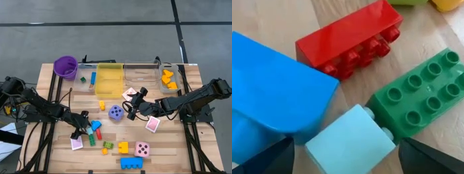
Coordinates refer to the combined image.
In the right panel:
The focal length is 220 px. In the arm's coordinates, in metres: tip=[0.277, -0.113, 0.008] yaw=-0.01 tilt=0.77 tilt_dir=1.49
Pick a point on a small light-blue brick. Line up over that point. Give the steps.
Small light-blue brick: at (349, 151)
Spot straight below the gripper: (349, 148)
Gap right in the image ≈ -0.001 m
Gap up in the image ≈ -0.001 m
Image right, in the arm's axes = (cos(yaw), sin(yaw)) = (cos(-0.01), sin(-0.01)) = (1.000, -0.010)
Image up, in the arm's axes = (-sin(yaw), cos(yaw)) = (0.010, 1.000)
Move = gap right × image right + gap up × image up = -0.001 × (1.000, -0.010) + (-0.001) × (0.010, 1.000) = (-0.001, -0.001) m
Goal = tip + move = (0.277, -0.113) + (-0.001, -0.001) = (0.276, -0.114) m
Distance to move = √((-0.001)² + (-0.001)²) = 0.001 m
Lined up already (within 0.02 m)? 0.001 < 0.02, so yes
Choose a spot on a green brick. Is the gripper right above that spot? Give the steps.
Green brick: at (425, 91)
Spot straight below the gripper: (349, 148)
Gap right in the image ≈ 0.045 m
Gap up in the image ≈ 0.033 m
Image right, in the arm's axes = (cos(yaw), sin(yaw)) = (cos(-0.01), sin(-0.01)) = (1.000, -0.010)
Image up, in the arm's axes = (-sin(yaw), cos(yaw)) = (0.010, 1.000)
Move = gap right × image right + gap up × image up = 0.045 × (1.000, -0.010) + 0.033 × (0.010, 1.000) = (0.045, 0.033) m
Goal = tip + move = (0.277, -0.113) + (0.045, 0.033) = (0.322, -0.080) m
Distance to move = √(0.045² + 0.033²) = 0.056 m
Lined up (within 0.02 m)? 0.056 ≥ 0.02, so no
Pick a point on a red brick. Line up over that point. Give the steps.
Red brick: at (349, 37)
Spot straight below the gripper: (349, 148)
Gap right in the image ≈ -0.001 m
Gap up in the image ≈ 0.058 m
Image right, in the arm's axes = (cos(yaw), sin(yaw)) = (cos(-0.01), sin(-0.01)) = (1.000, -0.010)
Image up, in the arm's axes = (-sin(yaw), cos(yaw)) = (0.010, 1.000)
Move = gap right × image right + gap up × image up = -0.001 × (1.000, -0.010) + 0.058 × (0.010, 1.000) = (0.000, 0.058) m
Goal = tip + move = (0.277, -0.113) + (0.000, 0.058) = (0.277, -0.055) m
Distance to move = √(0.000² + 0.058²) = 0.058 m
Lined up already (within 0.02 m)? 0.058 ≥ 0.02, so no
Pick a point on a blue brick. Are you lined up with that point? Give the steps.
Blue brick: at (266, 98)
Spot straight below the gripper: (349, 148)
Gap right in the image ≈ -0.041 m
Gap up in the image ≈ 0.019 m
Image right, in the arm's axes = (cos(yaw), sin(yaw)) = (cos(-0.01), sin(-0.01)) = (1.000, -0.010)
Image up, in the arm's axes = (-sin(yaw), cos(yaw)) = (0.010, 1.000)
Move = gap right × image right + gap up × image up = -0.041 × (1.000, -0.010) + 0.019 × (0.010, 1.000) = (-0.041, 0.019) m
Goal = tip + move = (0.277, -0.113) + (-0.041, 0.019) = (0.236, -0.094) m
Distance to move = √((-0.041)² + 0.019²) = 0.045 m
Lined up (within 0.02 m)? 0.045 ≥ 0.02, so no
